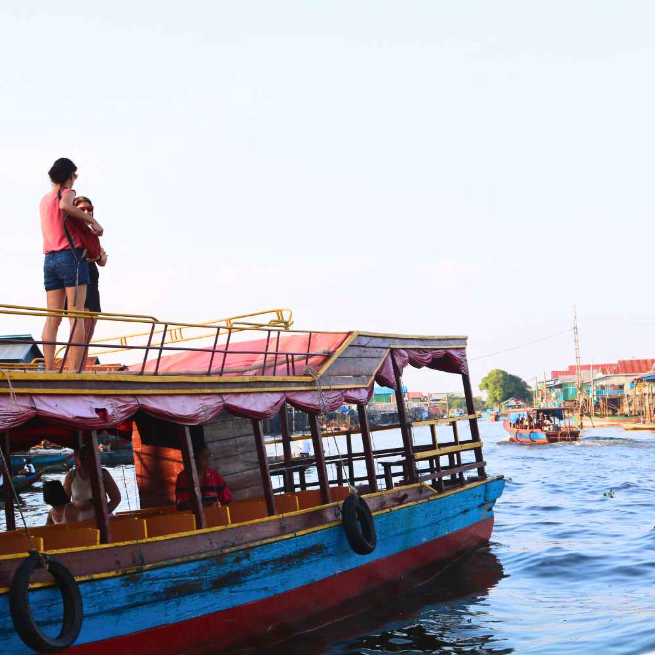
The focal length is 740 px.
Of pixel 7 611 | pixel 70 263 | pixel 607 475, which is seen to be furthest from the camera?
pixel 607 475

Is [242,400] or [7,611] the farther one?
[242,400]

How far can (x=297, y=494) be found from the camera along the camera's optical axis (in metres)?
10.6

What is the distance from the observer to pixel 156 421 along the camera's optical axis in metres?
9.84

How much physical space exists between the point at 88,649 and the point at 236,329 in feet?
11.9

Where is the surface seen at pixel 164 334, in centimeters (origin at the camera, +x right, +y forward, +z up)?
(-176, 797, -7)

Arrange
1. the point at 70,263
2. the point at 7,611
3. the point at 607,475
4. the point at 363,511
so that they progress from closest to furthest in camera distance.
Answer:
the point at 7,611 < the point at 70,263 < the point at 363,511 < the point at 607,475

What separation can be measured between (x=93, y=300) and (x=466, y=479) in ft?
25.6

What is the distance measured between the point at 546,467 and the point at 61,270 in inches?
1146

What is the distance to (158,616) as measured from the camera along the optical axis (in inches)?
273

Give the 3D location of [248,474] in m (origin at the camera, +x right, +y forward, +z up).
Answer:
(-1.13, 10.59, -2.11)

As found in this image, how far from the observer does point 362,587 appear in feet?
31.4

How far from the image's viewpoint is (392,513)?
33.4ft

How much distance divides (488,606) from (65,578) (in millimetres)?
6168

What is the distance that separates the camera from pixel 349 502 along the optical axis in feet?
30.0

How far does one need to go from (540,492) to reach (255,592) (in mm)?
17591

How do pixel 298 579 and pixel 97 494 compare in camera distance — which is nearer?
pixel 97 494

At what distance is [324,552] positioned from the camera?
350 inches

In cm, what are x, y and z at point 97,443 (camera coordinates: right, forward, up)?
(-222, 713, -112)

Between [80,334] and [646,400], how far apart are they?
6296cm

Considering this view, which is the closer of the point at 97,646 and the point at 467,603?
the point at 97,646

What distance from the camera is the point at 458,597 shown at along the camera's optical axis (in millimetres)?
10477

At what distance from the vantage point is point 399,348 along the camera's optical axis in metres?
11.2
